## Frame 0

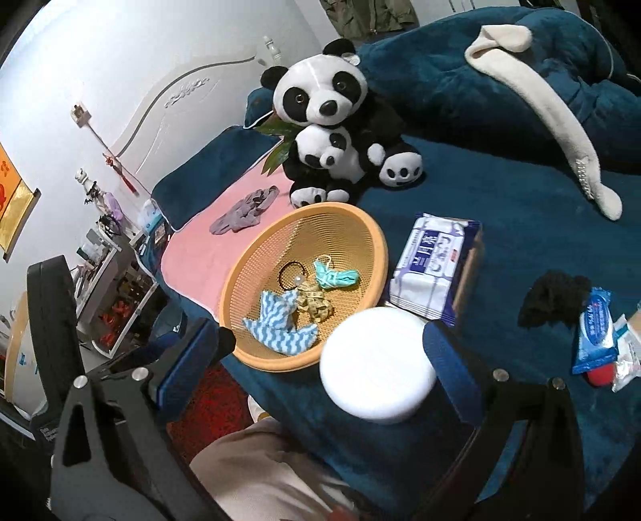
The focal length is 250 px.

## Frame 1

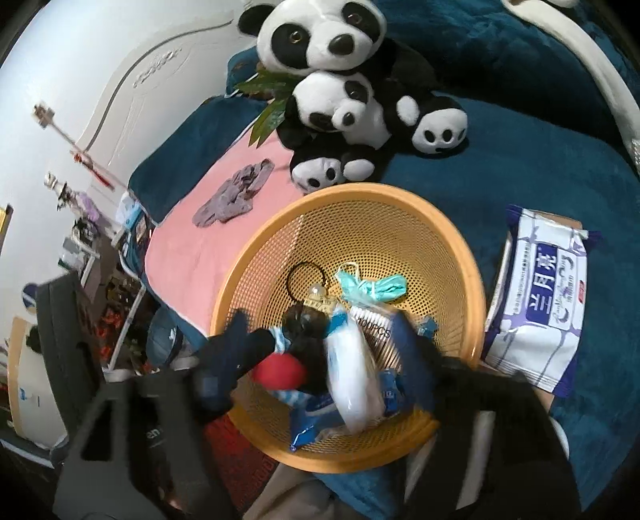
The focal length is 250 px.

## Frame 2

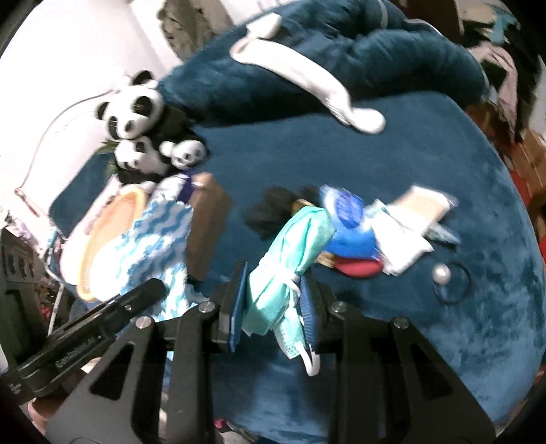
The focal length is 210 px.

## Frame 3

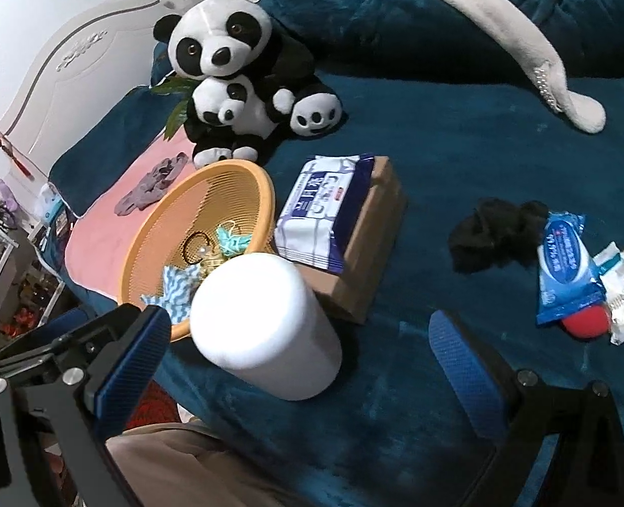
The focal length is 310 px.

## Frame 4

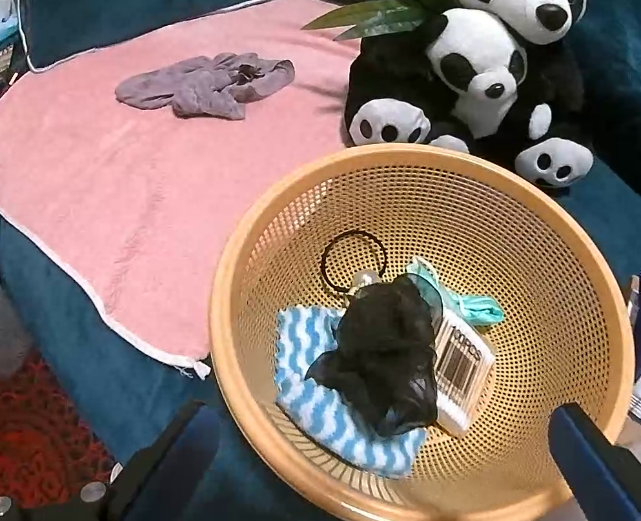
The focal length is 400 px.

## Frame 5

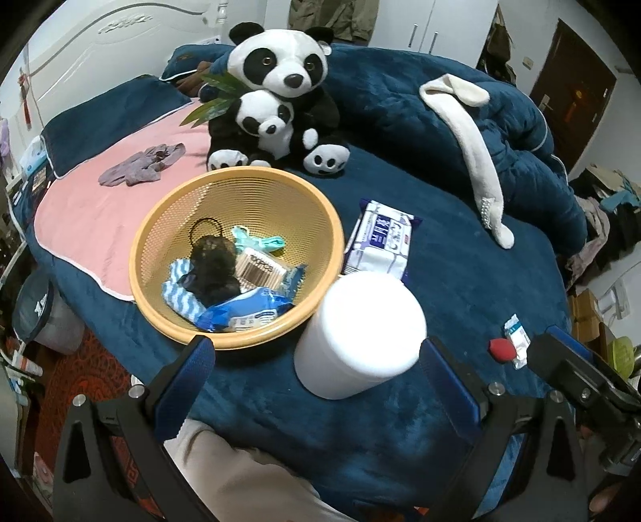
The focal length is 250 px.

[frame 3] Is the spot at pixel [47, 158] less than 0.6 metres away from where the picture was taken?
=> no
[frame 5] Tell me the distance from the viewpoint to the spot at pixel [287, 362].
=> ~0.291 metres
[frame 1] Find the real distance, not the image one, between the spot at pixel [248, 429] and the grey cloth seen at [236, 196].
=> ~0.469 metres
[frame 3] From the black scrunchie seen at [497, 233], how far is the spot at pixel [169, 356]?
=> ~0.446 metres
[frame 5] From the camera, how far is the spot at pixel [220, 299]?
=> ~0.276 metres
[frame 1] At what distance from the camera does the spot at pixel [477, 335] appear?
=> ~0.125 metres
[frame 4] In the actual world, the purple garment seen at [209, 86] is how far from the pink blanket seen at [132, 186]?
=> ~0.165 metres
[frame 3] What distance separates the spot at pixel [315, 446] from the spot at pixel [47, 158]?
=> ~1.323 metres
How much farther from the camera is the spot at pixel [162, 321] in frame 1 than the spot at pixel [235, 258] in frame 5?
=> 0.579 metres
